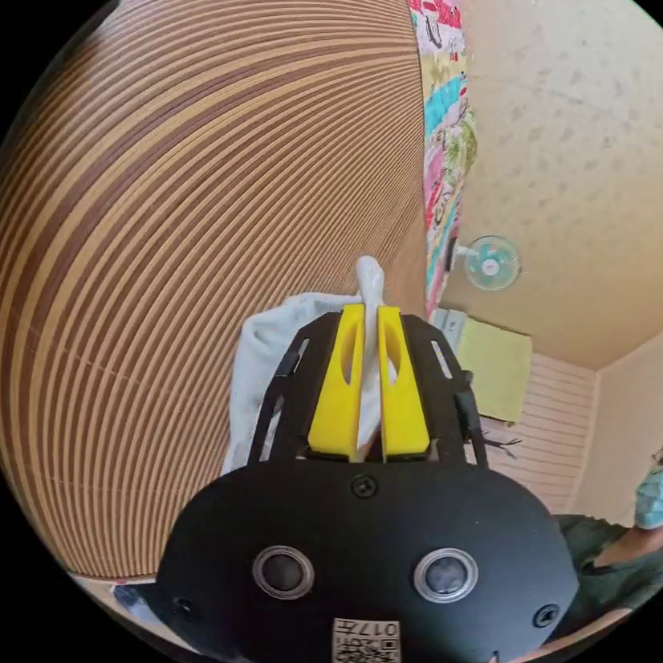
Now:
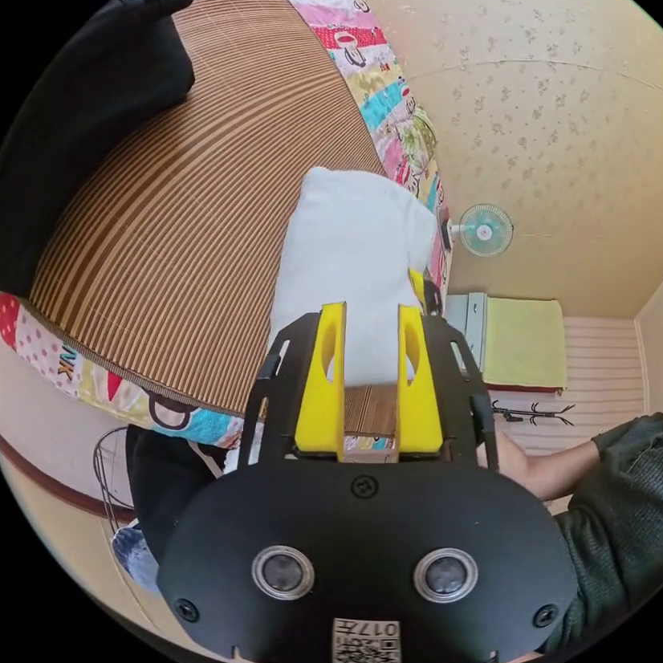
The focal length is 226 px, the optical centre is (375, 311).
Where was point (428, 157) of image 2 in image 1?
[463, 174]
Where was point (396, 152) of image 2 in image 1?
[437, 166]
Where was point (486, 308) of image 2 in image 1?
[462, 329]
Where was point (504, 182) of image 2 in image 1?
[526, 220]
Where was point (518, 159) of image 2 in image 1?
[550, 202]
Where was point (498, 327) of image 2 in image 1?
[469, 349]
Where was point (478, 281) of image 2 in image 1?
[463, 300]
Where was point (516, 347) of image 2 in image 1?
[481, 373]
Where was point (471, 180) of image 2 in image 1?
[494, 206]
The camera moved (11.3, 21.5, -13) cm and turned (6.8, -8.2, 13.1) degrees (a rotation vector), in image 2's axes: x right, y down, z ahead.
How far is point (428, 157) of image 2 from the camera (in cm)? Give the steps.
Same point in image 1: (463, 174)
Lens distortion: too large to triangulate
Estimated depth ~ 103.4 cm
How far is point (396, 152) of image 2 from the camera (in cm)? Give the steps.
Same point in image 1: (437, 166)
Lens distortion: too large to triangulate
Estimated depth ~ 83.5 cm
